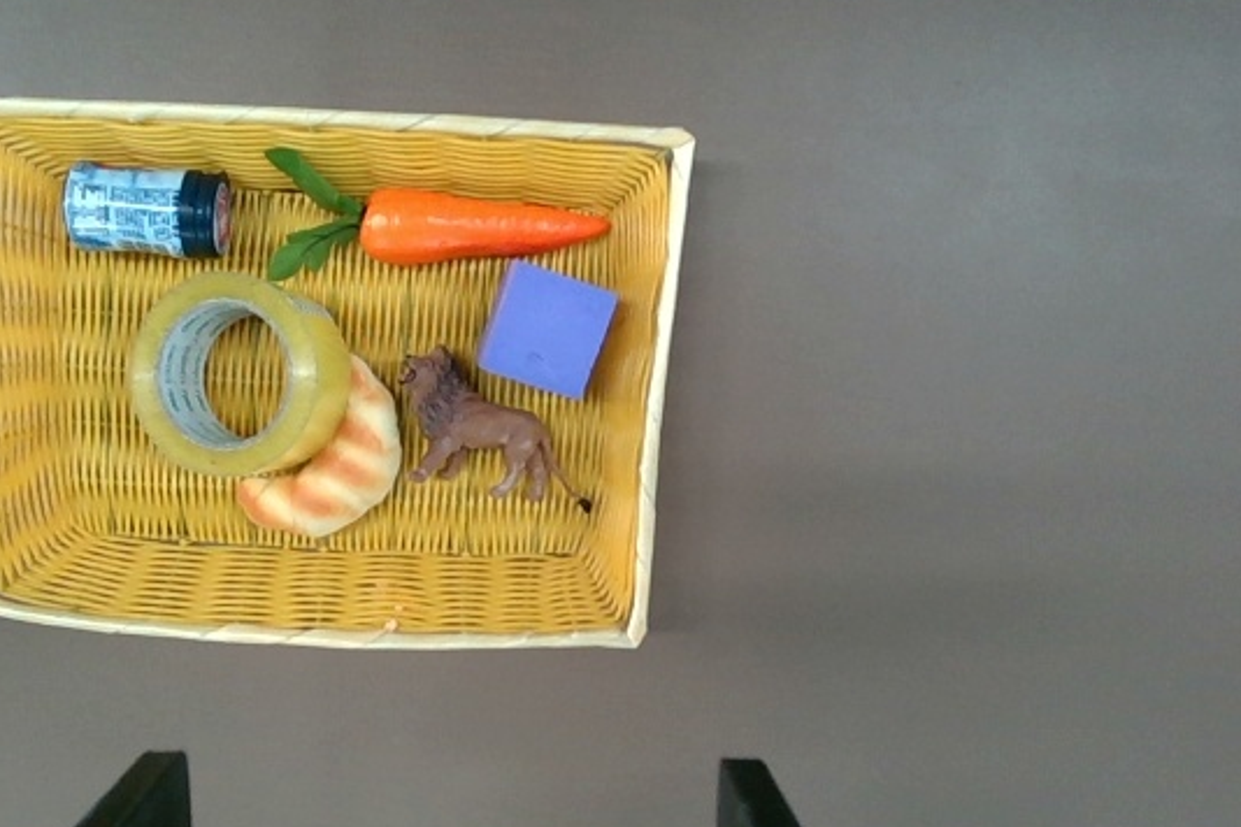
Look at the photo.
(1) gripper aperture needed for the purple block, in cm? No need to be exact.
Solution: About 6 cm.
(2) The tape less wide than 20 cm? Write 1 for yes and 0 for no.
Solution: 1
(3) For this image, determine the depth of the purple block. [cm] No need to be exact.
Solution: About 49 cm.
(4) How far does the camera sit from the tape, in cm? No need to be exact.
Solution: About 49 cm.
